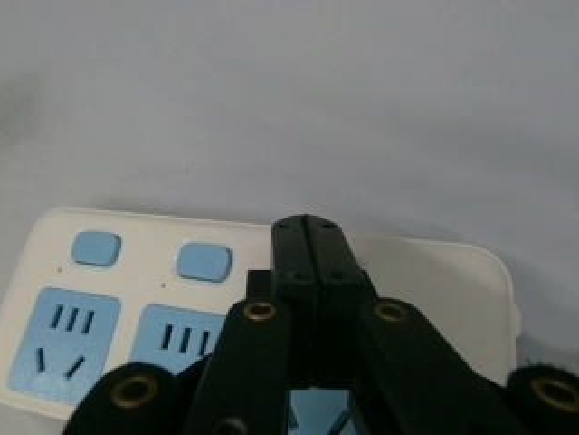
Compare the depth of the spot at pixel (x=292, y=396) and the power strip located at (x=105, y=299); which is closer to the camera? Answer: spot at pixel (x=292, y=396)
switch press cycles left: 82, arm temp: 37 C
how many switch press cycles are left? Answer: 82 cycles
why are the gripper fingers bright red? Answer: they're black, not red
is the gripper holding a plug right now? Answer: No, the jaws are closed with no plug in them.
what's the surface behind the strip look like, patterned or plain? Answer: plain, pale grey
